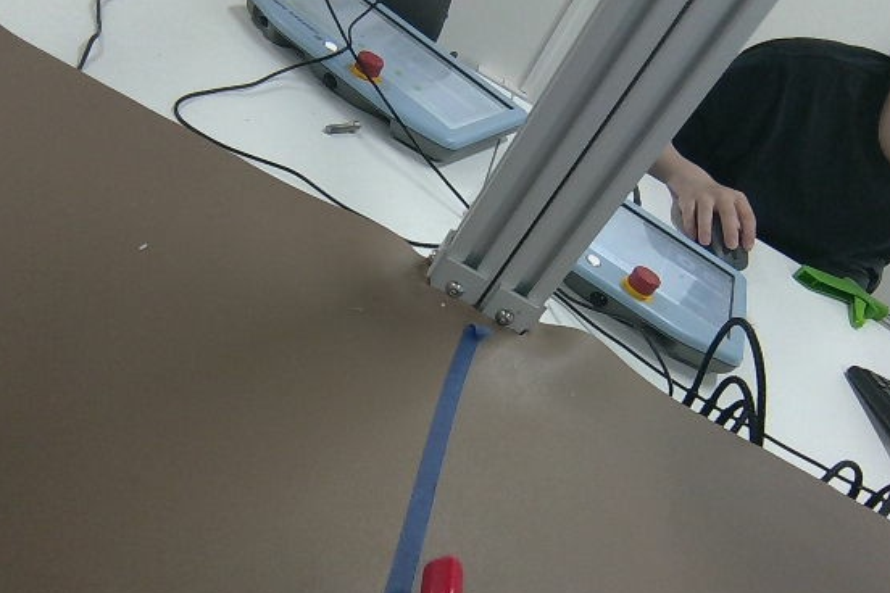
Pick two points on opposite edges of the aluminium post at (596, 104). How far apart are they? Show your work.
Actual size ≈ 6.3 cm
Endpoints: (555, 73), (660, 152)
Size in pixels = sqrt((660 - 555)^2 + (152 - 73)^2) = 131 px
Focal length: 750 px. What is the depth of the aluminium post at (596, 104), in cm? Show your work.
Depth = focal length * actual size / size in pixels = 750 * 6.3 / 131 = 36.1 cm
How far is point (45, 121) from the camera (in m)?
0.378
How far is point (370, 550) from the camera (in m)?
0.290
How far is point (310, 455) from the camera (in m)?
0.309
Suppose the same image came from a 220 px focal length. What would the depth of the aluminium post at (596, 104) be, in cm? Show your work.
Depth = focal length * actual size / size in pixels = 220 * 6.3 / 131 = 10.6 cm
